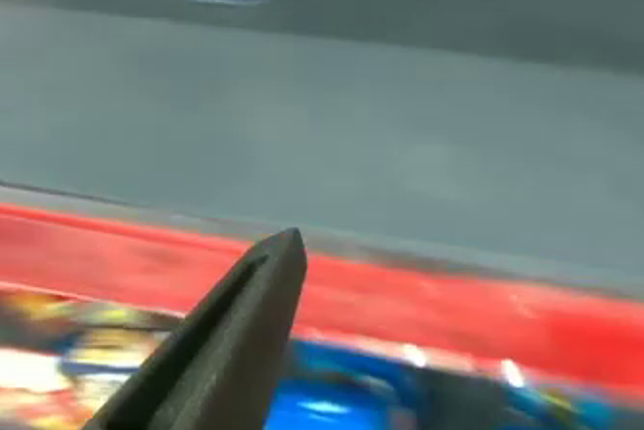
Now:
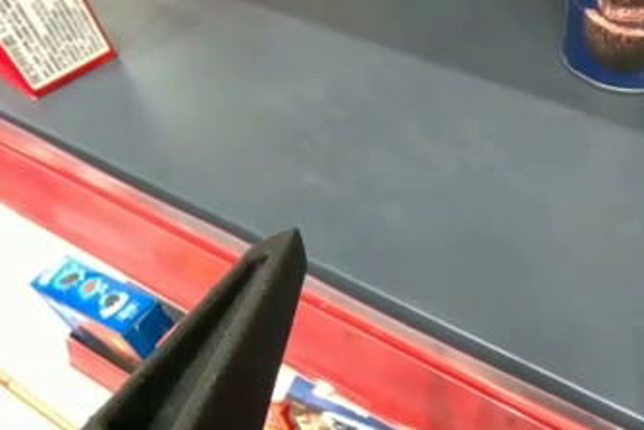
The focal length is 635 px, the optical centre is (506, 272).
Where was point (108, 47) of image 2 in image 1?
out of view
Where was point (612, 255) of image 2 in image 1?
[224, 127]
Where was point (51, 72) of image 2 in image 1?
out of view
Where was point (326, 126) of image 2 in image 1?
out of view
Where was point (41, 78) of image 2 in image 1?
out of view
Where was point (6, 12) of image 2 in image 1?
out of view
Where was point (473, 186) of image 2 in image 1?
[102, 98]
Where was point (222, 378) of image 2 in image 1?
on the gripper
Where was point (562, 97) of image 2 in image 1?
[193, 17]
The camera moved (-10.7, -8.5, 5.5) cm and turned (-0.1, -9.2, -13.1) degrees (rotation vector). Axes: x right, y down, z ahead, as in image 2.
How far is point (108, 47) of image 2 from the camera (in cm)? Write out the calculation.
In image 1: out of view, so can't triangulate
Depth ≈ 33.6 cm
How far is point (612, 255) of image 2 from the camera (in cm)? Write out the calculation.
In image 1: (224, 127)
Lens distortion: small
With the camera's turn undone = (224, 127) rotated by (0.1, 9.2, 13.1) degrees = (375, 87)
Parallax in x = 375 - 612 = -237 px
Pixels from centre = 375 - 506 = -131 px
Depth = (focal length * move right - pixels from centre * move ahead) / parallax = (635 * (-10.7) - (-131) * 5.5) / (-237) = (-6794.5 - (-720.5)) / (-237) = -6074 / (-237) = 25.6 cm
